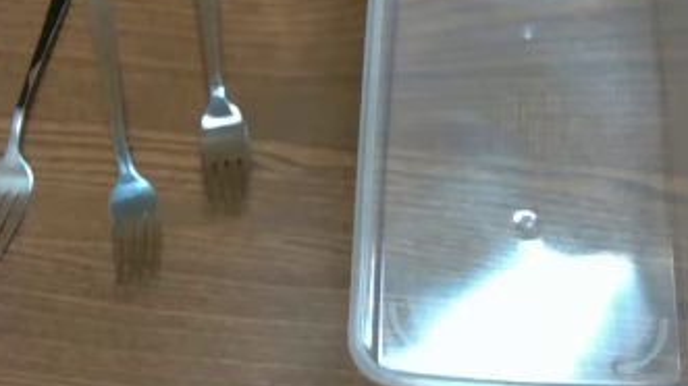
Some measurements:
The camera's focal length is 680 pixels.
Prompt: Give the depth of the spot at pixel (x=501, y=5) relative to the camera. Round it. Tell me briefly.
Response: Somewhere near 40 cm.

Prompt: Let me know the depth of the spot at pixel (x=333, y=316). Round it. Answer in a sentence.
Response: I'd estimate 34 cm.

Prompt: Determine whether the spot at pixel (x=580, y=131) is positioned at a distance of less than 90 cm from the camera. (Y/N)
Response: Y

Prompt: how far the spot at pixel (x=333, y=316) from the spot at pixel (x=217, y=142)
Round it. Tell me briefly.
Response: ~11 cm

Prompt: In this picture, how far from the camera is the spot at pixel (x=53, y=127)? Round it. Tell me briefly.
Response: 38 cm or so.

